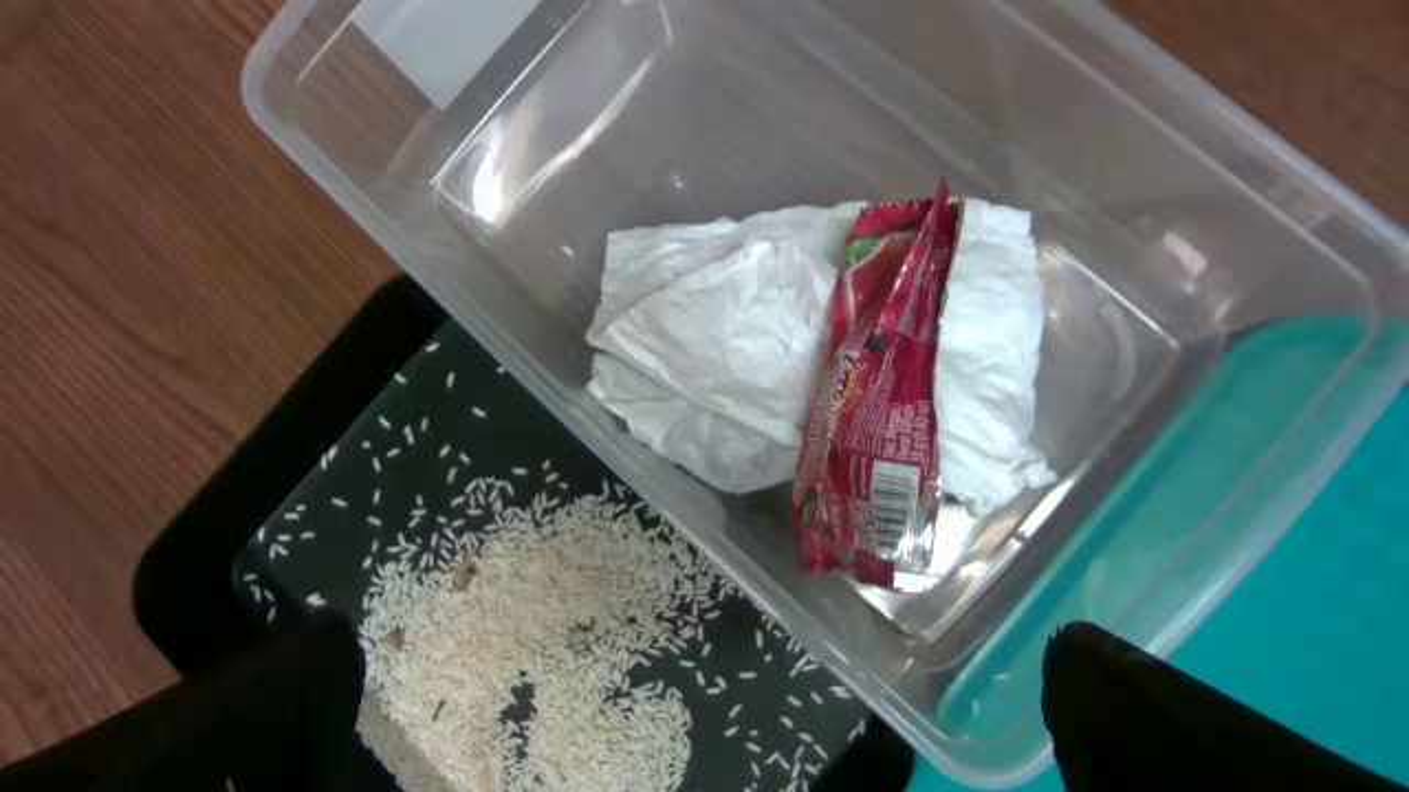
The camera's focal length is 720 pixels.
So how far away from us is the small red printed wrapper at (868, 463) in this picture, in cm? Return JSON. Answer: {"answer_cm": 24.5}
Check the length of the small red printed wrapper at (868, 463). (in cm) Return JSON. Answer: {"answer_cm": 12.9}
